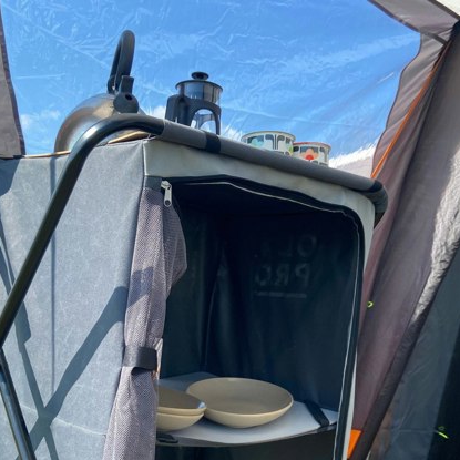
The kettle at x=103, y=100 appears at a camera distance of 1.52 m.
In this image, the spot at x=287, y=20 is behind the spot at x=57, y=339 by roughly 0.68 m.
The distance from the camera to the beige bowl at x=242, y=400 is 1.80 m.
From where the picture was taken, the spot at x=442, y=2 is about 2.03 m away.
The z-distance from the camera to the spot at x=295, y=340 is 1.84 m.
